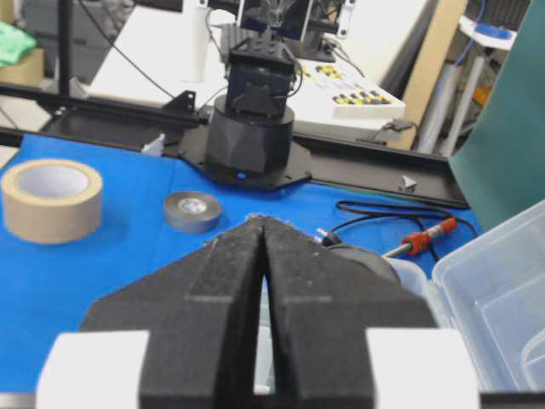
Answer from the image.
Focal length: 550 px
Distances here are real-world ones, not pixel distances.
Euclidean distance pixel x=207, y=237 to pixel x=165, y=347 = 59 cm.
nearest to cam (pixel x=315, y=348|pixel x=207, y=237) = Pixel x=315, y=348.
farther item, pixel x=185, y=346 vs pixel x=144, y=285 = Pixel x=144, y=285.
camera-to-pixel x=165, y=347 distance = 8 cm.
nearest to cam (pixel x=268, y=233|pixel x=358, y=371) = Pixel x=358, y=371.
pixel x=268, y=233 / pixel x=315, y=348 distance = 6 cm.
